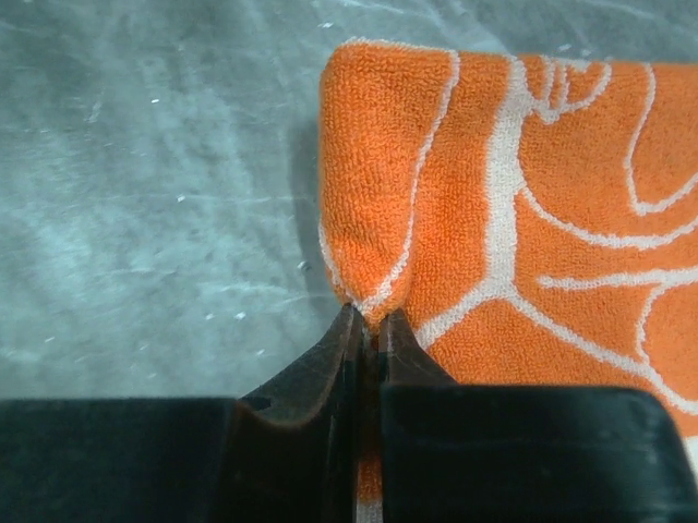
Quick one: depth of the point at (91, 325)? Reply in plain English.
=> From the look of it, the point at (91, 325) is 15.0 cm from the camera.
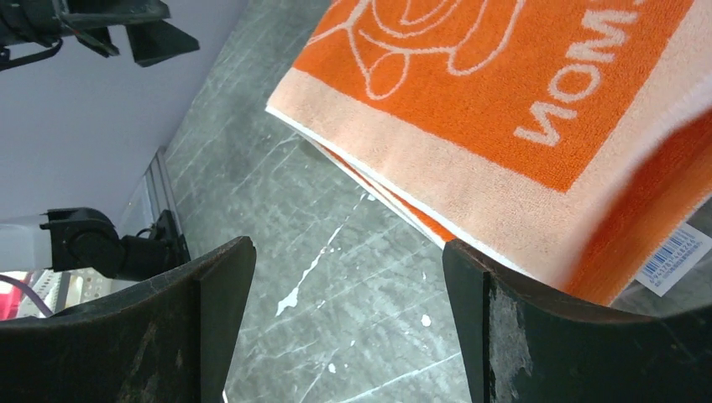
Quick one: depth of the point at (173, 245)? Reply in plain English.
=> From the look of it, the point at (173, 245) is 53.4 cm from the camera.
